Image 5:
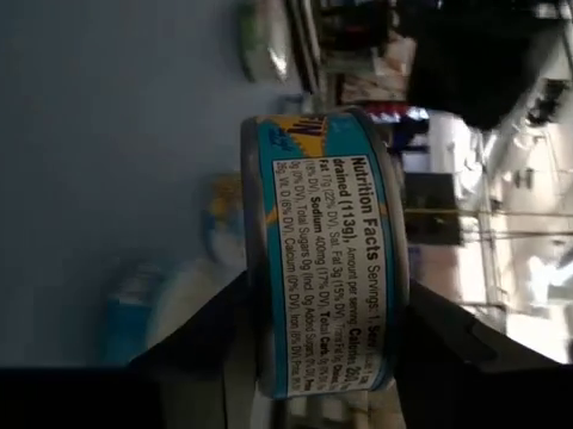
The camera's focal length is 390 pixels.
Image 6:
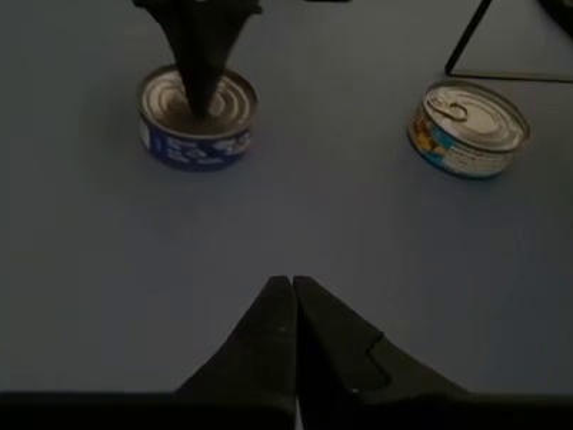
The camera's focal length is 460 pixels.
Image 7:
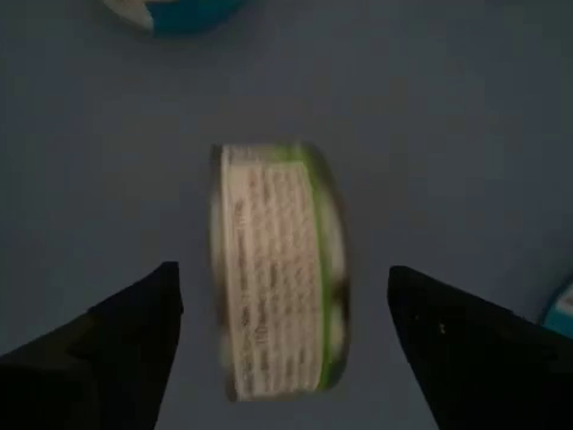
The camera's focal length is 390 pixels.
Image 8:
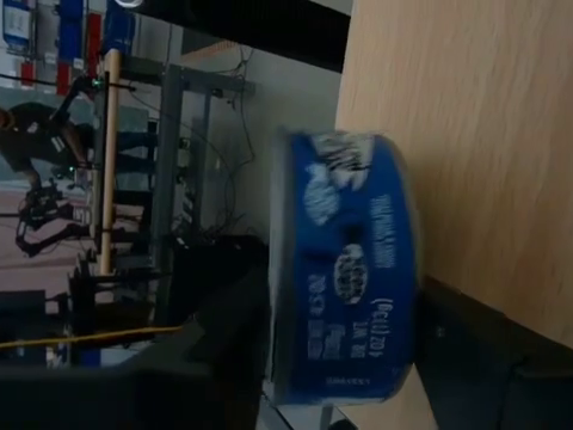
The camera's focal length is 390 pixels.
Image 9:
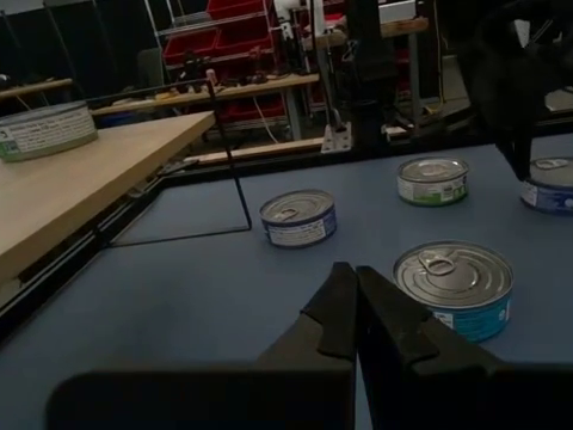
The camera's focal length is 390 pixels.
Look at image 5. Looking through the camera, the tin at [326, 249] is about 0.081 metres away.
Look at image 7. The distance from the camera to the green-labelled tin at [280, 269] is 0.094 metres.
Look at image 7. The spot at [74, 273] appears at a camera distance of 0.171 metres.
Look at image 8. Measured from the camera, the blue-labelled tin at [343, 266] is 0.085 metres away.
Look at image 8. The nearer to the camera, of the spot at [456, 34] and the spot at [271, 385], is the spot at [271, 385].
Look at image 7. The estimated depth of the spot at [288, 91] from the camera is 0.177 metres.
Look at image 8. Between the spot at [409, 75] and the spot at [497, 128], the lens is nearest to the spot at [497, 128].
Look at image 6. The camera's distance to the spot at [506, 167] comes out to 0.393 metres.
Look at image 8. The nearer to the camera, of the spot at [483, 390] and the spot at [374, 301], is the spot at [483, 390].
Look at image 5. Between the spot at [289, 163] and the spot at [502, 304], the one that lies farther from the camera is the spot at [502, 304].
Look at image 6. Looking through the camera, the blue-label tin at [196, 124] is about 0.309 metres away.
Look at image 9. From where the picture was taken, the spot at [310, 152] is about 0.688 metres away.
